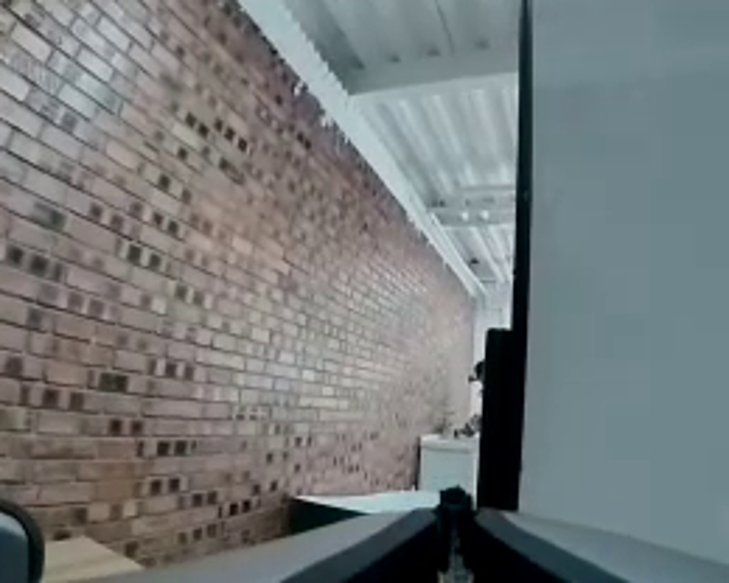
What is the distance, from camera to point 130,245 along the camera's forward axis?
125.8cm

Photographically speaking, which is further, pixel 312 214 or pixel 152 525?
pixel 312 214

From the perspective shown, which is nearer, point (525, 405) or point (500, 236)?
point (525, 405)

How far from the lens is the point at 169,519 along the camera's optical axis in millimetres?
1297

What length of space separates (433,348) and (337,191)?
195.2 cm

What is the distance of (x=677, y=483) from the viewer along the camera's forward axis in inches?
6.22

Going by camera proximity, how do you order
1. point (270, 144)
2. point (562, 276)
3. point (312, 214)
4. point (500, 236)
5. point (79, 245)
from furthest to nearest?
1. point (500, 236)
2. point (312, 214)
3. point (270, 144)
4. point (79, 245)
5. point (562, 276)

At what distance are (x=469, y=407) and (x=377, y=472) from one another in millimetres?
2266

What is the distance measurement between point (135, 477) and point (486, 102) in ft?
9.127

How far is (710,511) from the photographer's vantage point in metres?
0.137

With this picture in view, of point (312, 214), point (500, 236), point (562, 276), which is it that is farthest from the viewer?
point (500, 236)

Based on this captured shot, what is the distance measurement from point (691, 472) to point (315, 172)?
215.6cm

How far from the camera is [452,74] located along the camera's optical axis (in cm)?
222.7

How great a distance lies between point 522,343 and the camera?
299mm

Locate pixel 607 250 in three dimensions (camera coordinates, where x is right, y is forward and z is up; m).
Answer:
(0.152, 0.237, 0.027)

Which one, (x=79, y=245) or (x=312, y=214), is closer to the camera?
(x=79, y=245)

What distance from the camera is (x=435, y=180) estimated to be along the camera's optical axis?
373.8 cm

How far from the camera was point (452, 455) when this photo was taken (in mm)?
3180

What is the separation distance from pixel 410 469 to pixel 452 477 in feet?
1.123

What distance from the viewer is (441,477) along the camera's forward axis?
3153 mm

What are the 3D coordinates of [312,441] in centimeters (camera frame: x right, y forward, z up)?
(-27.3, 206.1, -73.6)

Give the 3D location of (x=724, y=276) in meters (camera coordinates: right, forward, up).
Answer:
(0.171, 0.156, 0.009)

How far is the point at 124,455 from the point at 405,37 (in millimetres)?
2378
